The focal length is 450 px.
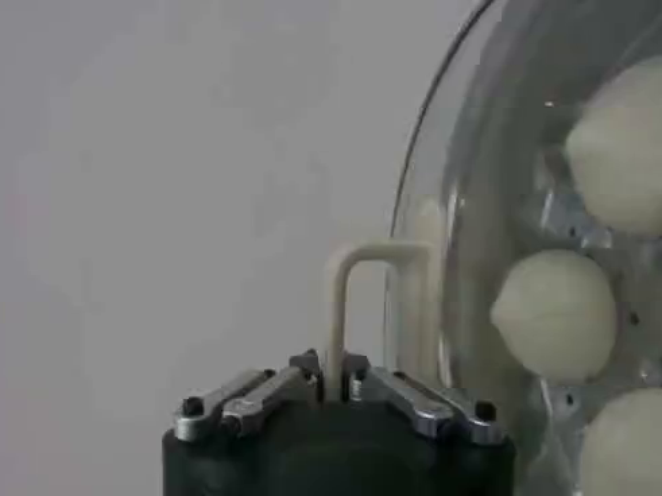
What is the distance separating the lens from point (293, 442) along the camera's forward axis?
12.5 centimetres

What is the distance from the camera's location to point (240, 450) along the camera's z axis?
123mm

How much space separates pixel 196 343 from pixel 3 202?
0.265 meters

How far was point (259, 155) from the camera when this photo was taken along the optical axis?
20.17 inches

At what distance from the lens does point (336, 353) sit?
18.4 cm

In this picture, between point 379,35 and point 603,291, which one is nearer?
point 603,291

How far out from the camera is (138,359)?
496 millimetres

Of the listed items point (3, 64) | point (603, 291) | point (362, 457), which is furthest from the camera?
point (3, 64)

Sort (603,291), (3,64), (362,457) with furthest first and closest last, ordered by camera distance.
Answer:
(3,64) → (603,291) → (362,457)

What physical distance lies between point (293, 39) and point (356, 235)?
23.9 centimetres

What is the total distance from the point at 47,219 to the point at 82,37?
20.8cm

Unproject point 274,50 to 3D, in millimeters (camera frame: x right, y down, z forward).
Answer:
(-66, -229, 514)

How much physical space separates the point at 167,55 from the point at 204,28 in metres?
0.052

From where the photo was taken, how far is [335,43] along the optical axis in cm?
52.3

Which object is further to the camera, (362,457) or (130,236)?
(130,236)

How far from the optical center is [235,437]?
0.130 metres

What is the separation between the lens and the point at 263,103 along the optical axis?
0.513 m

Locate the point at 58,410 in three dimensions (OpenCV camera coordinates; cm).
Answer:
(-31.1, 18.5, 48.7)

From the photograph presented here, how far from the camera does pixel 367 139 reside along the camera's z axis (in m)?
0.526

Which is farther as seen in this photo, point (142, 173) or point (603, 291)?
point (142, 173)

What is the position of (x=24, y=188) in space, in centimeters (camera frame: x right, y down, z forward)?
(-34.2, -6.7, 47.7)

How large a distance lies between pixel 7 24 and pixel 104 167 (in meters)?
0.185

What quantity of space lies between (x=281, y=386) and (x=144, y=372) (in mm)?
406
